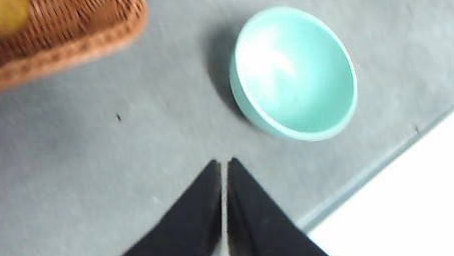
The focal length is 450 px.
Say the basket at x=19, y=14 is blown leftward. Does it drift toward the edge or the middle of the image?
A: the middle
B: the edge
Answer: B
If the camera wanted to lean toward the basket at x=19, y=14, which way would it lean, right or left?
A: left
B: right
Answer: A
